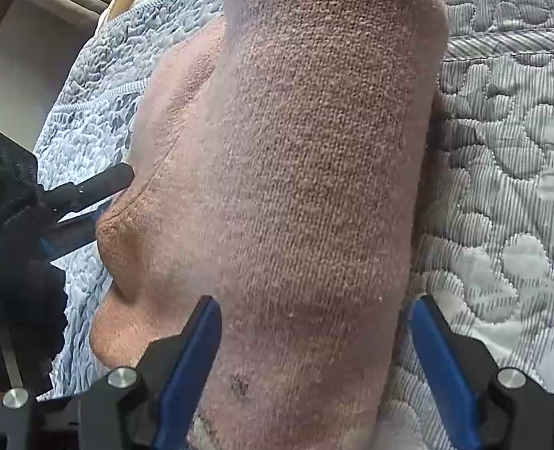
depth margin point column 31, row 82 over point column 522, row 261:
95 cm
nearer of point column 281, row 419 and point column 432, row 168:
point column 281, row 419
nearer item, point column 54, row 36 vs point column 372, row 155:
point column 372, row 155
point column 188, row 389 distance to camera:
9 cm
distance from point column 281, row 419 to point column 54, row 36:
142 cm
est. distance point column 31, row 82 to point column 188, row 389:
141 cm
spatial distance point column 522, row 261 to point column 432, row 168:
7 cm
